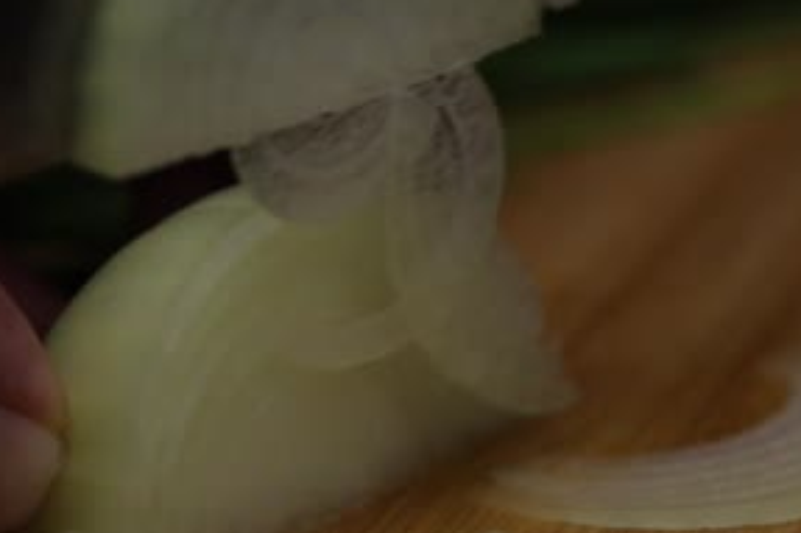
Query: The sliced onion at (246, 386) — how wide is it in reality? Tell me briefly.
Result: Around 4.1 centimeters across.
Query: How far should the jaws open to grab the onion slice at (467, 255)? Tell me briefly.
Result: Probably around 1.1 centimeters.
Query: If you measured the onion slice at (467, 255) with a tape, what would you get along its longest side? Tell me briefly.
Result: Roughly 3.0 centimeters.
